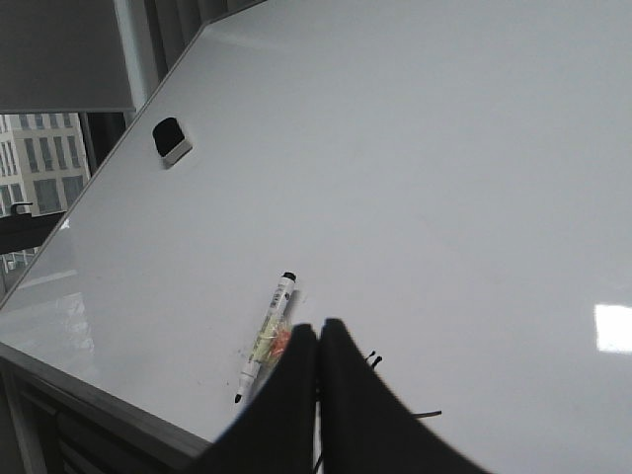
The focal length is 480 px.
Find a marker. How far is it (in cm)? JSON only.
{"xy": [283, 290], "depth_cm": 47.4}
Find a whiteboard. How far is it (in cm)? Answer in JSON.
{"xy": [422, 157], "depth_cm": 50.7}
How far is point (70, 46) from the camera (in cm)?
115.7
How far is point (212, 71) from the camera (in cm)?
96.5
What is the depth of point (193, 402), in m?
0.487
